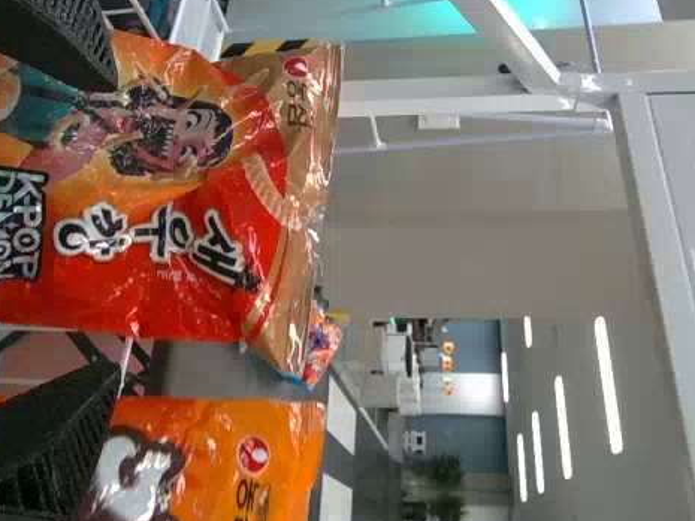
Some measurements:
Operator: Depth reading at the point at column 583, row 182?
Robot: around 152.8 cm
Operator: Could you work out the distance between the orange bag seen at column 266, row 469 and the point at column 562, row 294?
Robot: around 187.3 cm
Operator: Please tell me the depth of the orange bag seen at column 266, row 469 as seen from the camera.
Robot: around 24.7 cm
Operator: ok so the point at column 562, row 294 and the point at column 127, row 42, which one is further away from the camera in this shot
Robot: the point at column 562, row 294
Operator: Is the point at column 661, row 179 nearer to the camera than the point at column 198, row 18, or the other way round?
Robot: the point at column 661, row 179
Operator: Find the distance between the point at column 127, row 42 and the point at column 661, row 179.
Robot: around 26.4 cm
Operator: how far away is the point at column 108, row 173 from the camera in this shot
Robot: around 24.6 cm
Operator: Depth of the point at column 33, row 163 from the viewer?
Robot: around 23.7 cm
